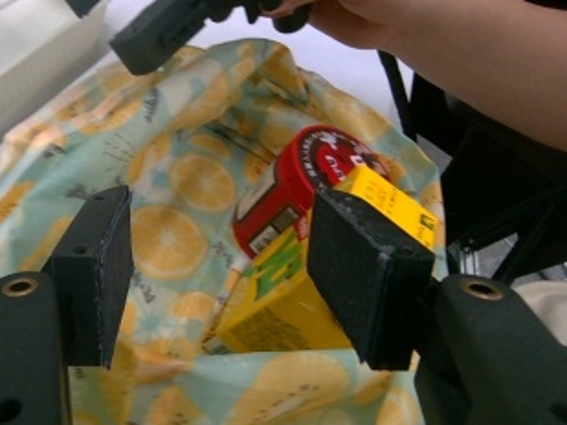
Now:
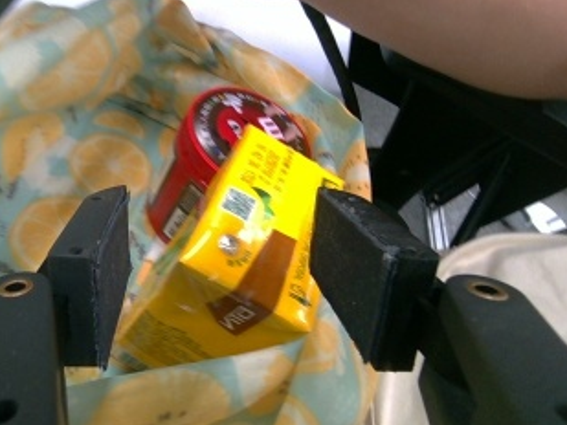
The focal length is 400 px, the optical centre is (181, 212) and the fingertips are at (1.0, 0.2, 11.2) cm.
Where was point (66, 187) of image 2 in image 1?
[167, 198]
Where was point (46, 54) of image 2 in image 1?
[195, 89]
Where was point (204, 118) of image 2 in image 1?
[306, 151]
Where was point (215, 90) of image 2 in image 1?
[313, 128]
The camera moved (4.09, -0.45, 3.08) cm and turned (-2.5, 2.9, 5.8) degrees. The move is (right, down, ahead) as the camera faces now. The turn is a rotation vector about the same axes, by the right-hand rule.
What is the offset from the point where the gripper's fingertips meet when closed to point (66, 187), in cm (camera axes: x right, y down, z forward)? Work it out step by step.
Same point in image 1: (167, 198)
Lens distortion: small
With the camera's turn undone = (167, 198) rotated by (2.5, -2.9, -5.8) degrees = (144, 183)
Parallax in x = 144 - 66 = 78 px
Pixels from centre = 144 - 181 = -37 px
Depth = (focal length * move right - pixels from centre * move ahead) / parallax = (400 * 4.09 - (-37) * 3.08) / 78 = (1636 - (-113.96)) / 78 = 1749.96 / 78 = 22.4 cm
Right of the camera = (x - centre x) * depth / focal length = (66 - 181) * 22.4 / 400 = -6.4 cm
Down from the camera = (y - centre y) * depth / focal length = (187 - 212) * 22.4 / 400 = -1.4 cm
From the fingertips = (right, down, depth) - fingertips = (-6.4, -1.4, 22.4) - (1.0, 0.2, 11.2) = (-7.4, -1.6, 11.2) cm
Would the fingertips close on that exact spot? no
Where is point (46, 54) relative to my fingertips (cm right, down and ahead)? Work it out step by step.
Same point in image 1: (195, 89)
Lens distortion: small
With the camera's turn undone = (195, 89) rotated by (2.5, -2.9, -5.8) degrees = (161, 70)
Parallax in x = 161 - 46 = 115 px
Pixels from centre = 161 - 181 = -20 px
Depth = (focal length * move right - pixels from centre * move ahead) / parallax = (400 * 4.09 - (-20) * 3.08) / 115 = (1636 - (-61.6)) / 115 = 1697.6 / 115 = 14.8 cm
Right of the camera = (x - centre x) * depth / focal length = (46 - 181) * 14.8 / 400 = -5.0 cm
Down from the camera = (y - centre y) * depth / focal length = (54 - 212) * 14.8 / 400 = -5.8 cm
From the fingertips = (right, down, depth) - fingertips = (-5.0, -5.8, 14.8) - (1.0, 0.2, 11.2) = (-6.0, -6.0, 3.6) cm
Would the fingertips close on that exact spot? no
